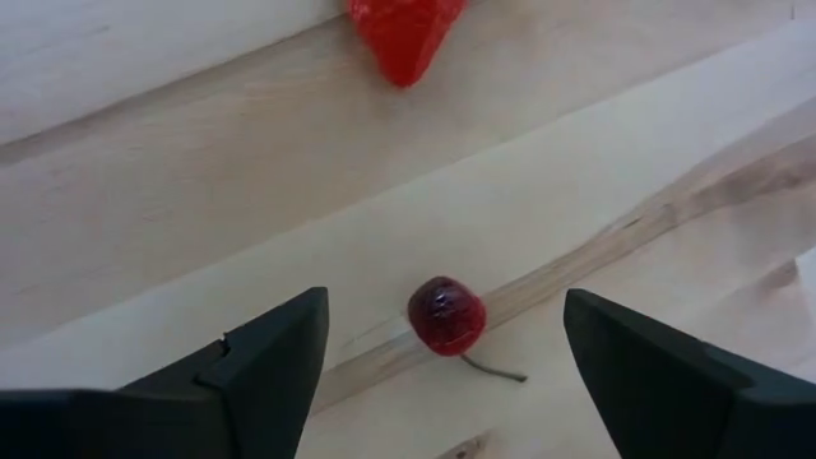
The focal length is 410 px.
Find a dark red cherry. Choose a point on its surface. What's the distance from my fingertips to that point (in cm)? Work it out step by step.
Where the fingertips would meet: pixel (449, 306), depth ≈ 11.0 cm
Dark red cherry: pixel (445, 316), depth ≈ 11.7 cm
Ahead = object depth − fingertip depth = 11.7 − 11.0 = 0.7 cm
Right of the fingertips ≈ 0.0 cm
Down from the fingertips ≈ 0.4 cm
Distance = √(ahead² + right² + down²) = √(0.7² + 0.0² + 0.4²) = 0.8 cm
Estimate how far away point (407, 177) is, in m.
0.13
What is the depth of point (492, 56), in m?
0.14
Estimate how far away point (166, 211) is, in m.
0.12
